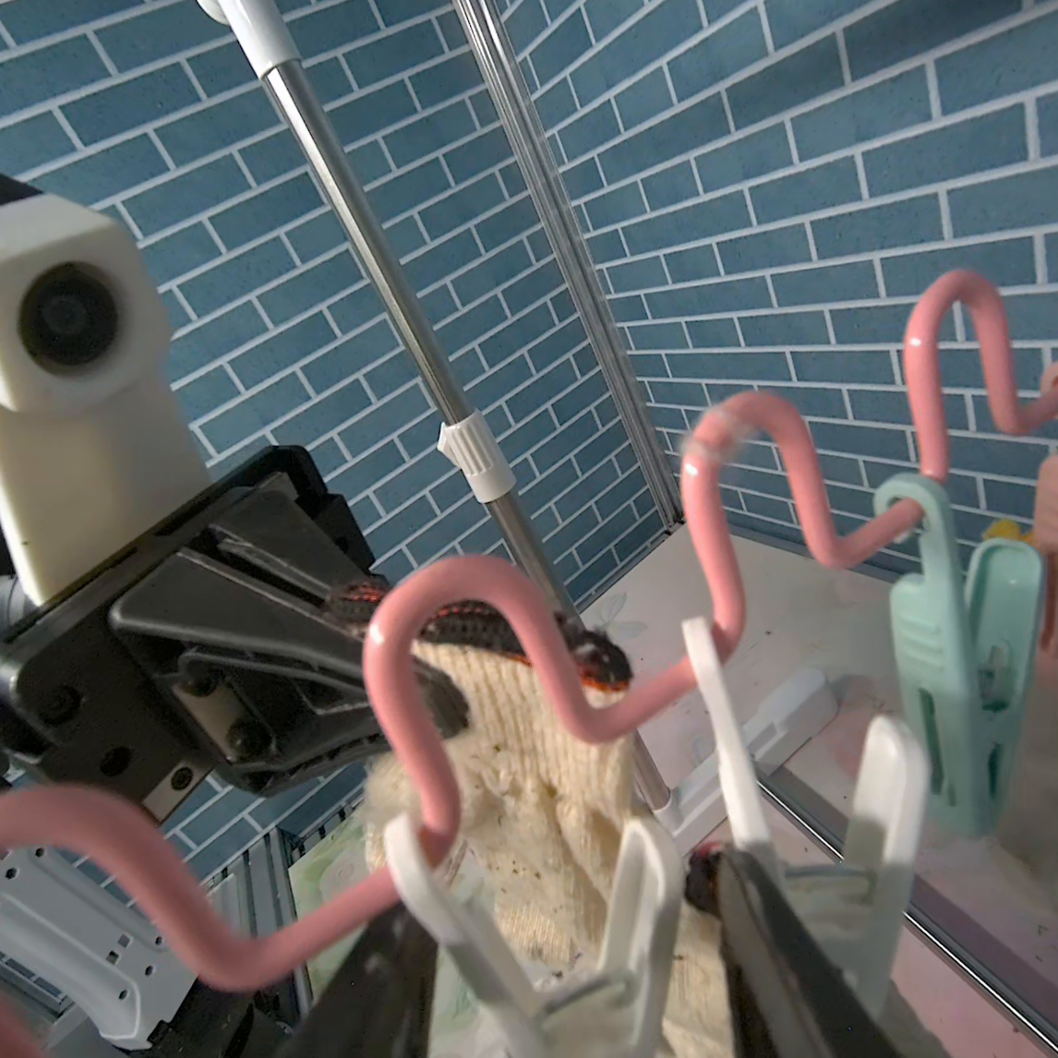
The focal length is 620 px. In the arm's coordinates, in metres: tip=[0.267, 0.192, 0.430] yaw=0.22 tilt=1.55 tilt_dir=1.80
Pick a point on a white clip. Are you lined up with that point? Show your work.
White clip: pixel (599, 1017)
Spot straight below the gripper: (593, 923)
Error right in the image: about 0.000 m
Error up in the image: about -0.011 m
Image right, in the arm's axes = (cos(yaw), sin(yaw)) = (cos(0.22), sin(0.22)) = (0.976, 0.218)
Image up, in the arm's axes = (-sin(yaw), cos(yaw)) = (-0.218, 0.976)
Move = error right * image right + error up * image up = 0.000 * (0.976, 0.218) + (-0.011) * (-0.218, 0.976) = (0.002, -0.011) m
New position = tip + move = (0.267, 0.192) + (0.002, -0.011) = (0.269, 0.181) m
Length of the move = sqrt(0.002^2 + (-0.011)^2) = 0.011 m
Lined up (within 0.02 m)? 0.011 < 0.02, so yes
